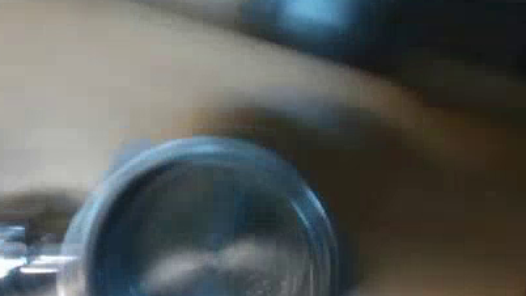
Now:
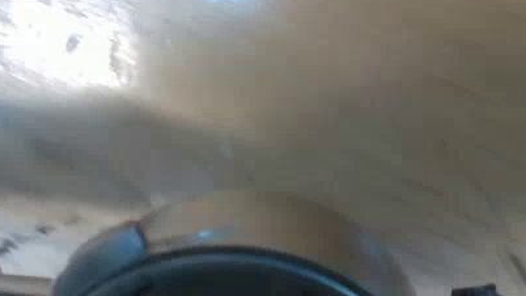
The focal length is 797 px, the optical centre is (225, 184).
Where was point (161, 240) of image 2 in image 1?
moved
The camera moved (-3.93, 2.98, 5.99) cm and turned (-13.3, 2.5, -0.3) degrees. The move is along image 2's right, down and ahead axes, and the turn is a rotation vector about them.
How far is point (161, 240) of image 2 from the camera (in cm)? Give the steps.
Same point in image 1: it moved, so can't triangulate
Estimated depth ≈ 10.1 cm
